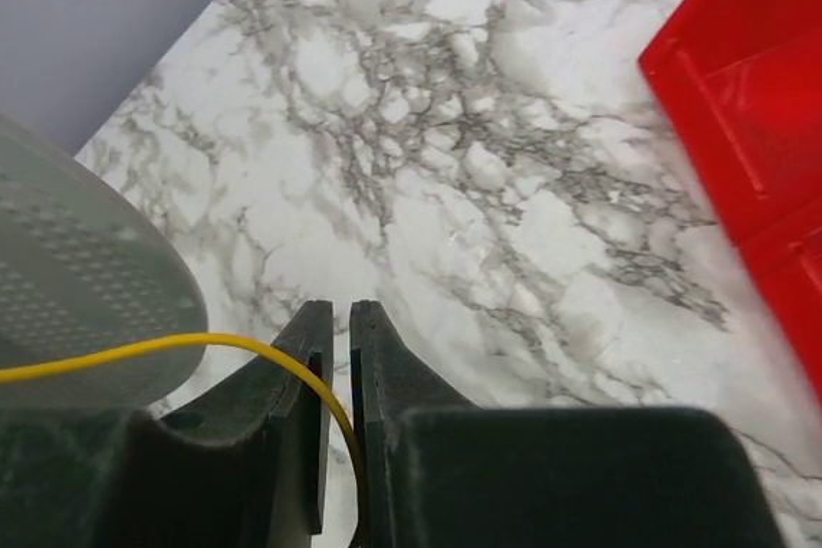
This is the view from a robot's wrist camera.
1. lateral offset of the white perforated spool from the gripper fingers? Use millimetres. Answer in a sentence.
The TCP must translate sideways to align with the white perforated spool, by 60 millimeters to the left.
